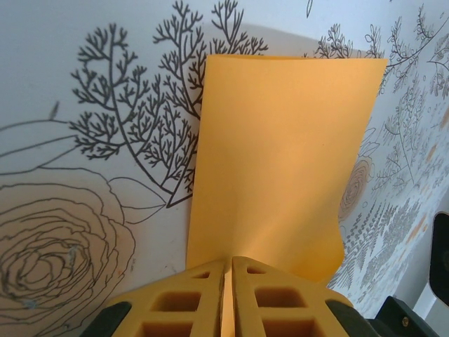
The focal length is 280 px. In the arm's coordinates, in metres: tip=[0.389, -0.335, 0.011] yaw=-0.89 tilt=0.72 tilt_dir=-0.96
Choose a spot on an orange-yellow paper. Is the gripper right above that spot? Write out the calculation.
Orange-yellow paper: pixel (284, 119)
Going straight down, the gripper lands at: (223, 268)
Offset right in the image ≈ 0.022 m
Offset up in the image ≈ 0.048 m
Image right, in the arm's axes = (cos(yaw), sin(yaw)) = (cos(-0.89), sin(-0.89)) = (0.629, -0.777)
Image up, in the arm's axes = (-sin(yaw), cos(yaw)) = (0.777, 0.629)
Move = offset right · image right + offset up · image up = 0.022 · (0.629, -0.777) + 0.048 · (0.777, 0.629) = (0.051, 0.013) m
New position = tip + move = (0.389, -0.335) + (0.051, 0.013) = (0.440, -0.322) m
Distance to move = √(0.051² + 0.013²) = 0.053 m
Lined up (within 0.02 m)? 0.053 ≥ 0.02, so no
